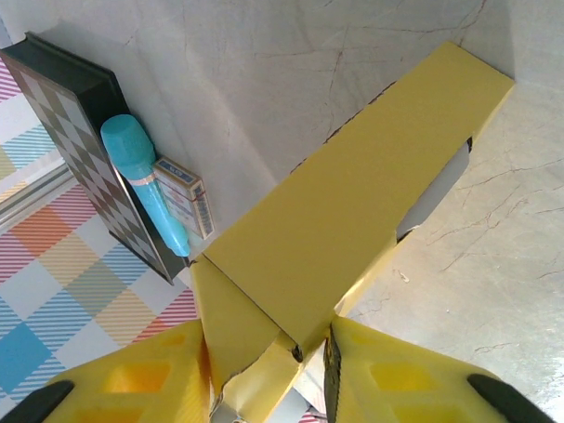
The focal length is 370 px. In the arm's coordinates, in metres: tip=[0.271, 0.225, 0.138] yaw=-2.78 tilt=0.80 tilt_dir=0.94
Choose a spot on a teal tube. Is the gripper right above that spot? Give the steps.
Teal tube: at (147, 182)
Where the gripper would land: (268, 338)
Error right in the picture: about -0.256 m
Error up in the picture: about -0.193 m, after correcting for the viewing angle (in raw pixels, the point is above the landing spot)
Picture right, in the arm's axes = (cos(yaw), sin(yaw)) = (cos(-2.78), sin(-2.78)) = (-0.935, -0.354)
Picture up, in the arm's axes = (-sin(yaw), cos(yaw)) = (0.354, -0.935)
Move = error right * picture right + error up * picture up = -0.256 * (-0.935, -0.354) + (-0.193) * (0.354, -0.935) = (0.171, 0.271) m
Goal = tip + move = (0.271, 0.225) + (0.171, 0.271) = (0.442, 0.496) m
Distance to move = sqrt(0.171^2 + 0.271^2) = 0.320 m
Lined up (within 0.02 m)? 0.320 >= 0.02, so no
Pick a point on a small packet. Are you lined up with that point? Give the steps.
Small packet: at (185, 199)
Where the gripper would land: (268, 338)
Error right in the picture: about -0.206 m
Error up in the picture: about -0.194 m, after correcting for the viewing angle (in raw pixels, the point is above the landing spot)
Picture right, in the arm's axes = (cos(yaw), sin(yaw)) = (cos(-2.78), sin(-2.78)) = (-0.935, -0.354)
Picture up, in the arm's axes = (-sin(yaw), cos(yaw)) = (0.354, -0.935)
Move = error right * picture right + error up * picture up = -0.206 * (-0.935, -0.354) + (-0.194) * (0.354, -0.935) = (0.124, 0.254) m
Goal = tip + move = (0.271, 0.225) + (0.124, 0.254) = (0.395, 0.479) m
Distance to move = sqrt(0.124^2 + 0.254^2) = 0.283 m
Lined up (within 0.02 m)? 0.283 >= 0.02, so no
